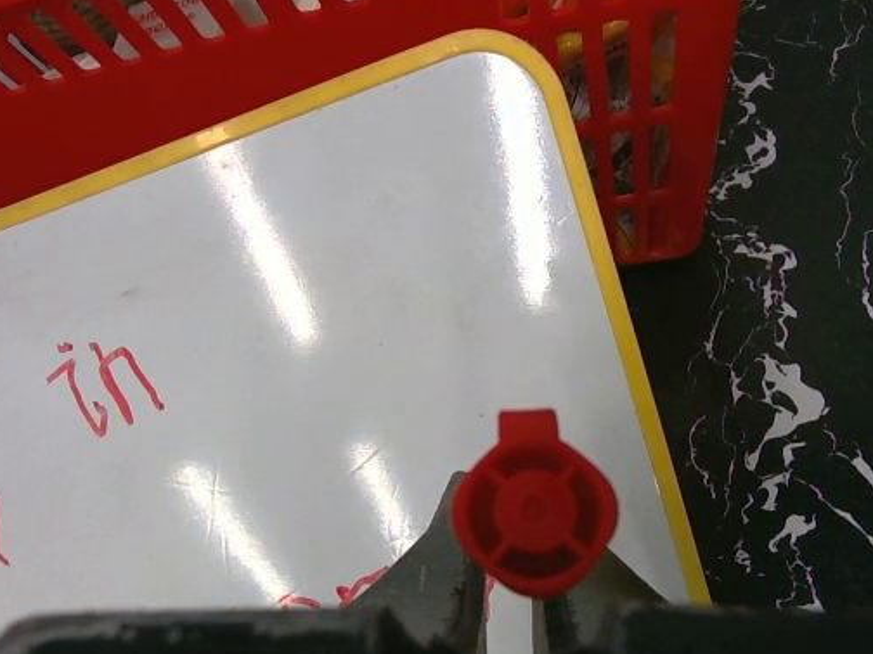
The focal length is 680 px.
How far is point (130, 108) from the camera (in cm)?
23.7
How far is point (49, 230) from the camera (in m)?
0.211
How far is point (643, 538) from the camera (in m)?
0.206
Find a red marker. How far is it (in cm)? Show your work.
Position in the image: (534, 519)
Opposite edges: (475, 467), (607, 544)
Apparent size = √((607 - 475)² + (544 - 467)²) = 153 px
True size ≈ 1.5 cm
Depth = focal length × true size / apparent size = 680 × 1.5 / 153 = 6.7 cm
